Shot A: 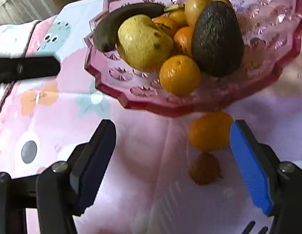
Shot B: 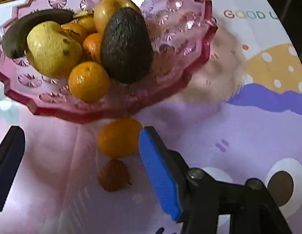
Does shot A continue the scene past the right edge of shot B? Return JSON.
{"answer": "no"}
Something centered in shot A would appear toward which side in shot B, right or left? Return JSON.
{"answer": "left"}
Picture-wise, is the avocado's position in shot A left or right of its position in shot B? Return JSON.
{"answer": "right"}
